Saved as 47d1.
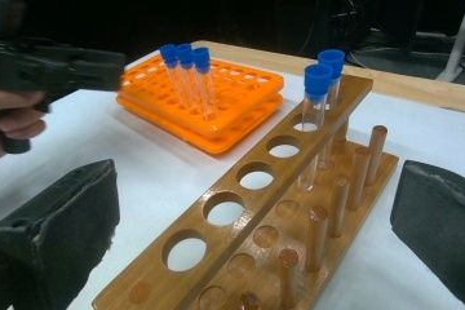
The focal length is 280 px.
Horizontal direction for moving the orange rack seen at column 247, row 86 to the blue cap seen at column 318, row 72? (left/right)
right

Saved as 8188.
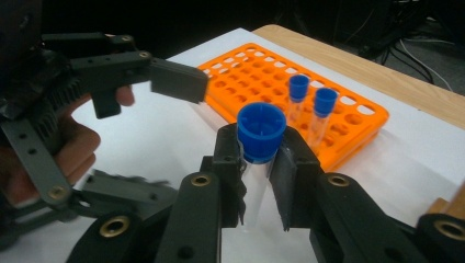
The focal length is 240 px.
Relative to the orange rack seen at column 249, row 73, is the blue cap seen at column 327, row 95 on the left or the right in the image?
right

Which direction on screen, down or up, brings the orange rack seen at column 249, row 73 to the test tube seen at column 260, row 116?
down

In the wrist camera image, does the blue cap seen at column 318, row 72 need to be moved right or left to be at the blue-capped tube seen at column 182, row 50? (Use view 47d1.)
left

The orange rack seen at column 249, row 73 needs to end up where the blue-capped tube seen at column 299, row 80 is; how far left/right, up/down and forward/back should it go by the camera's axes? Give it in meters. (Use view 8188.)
right by 0.030, down by 0.039, back by 0.143

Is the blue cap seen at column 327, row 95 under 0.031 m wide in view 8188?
Yes

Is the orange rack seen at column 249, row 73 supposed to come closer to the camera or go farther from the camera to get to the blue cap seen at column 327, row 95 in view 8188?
closer

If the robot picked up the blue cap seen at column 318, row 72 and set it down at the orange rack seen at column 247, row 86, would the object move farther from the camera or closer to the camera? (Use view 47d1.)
farther

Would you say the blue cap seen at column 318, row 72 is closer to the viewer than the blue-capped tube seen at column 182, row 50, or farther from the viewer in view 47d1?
closer

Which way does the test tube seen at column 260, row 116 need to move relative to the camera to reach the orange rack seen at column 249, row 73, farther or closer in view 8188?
farther

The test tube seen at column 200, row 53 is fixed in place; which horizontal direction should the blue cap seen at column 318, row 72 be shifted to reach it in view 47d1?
left

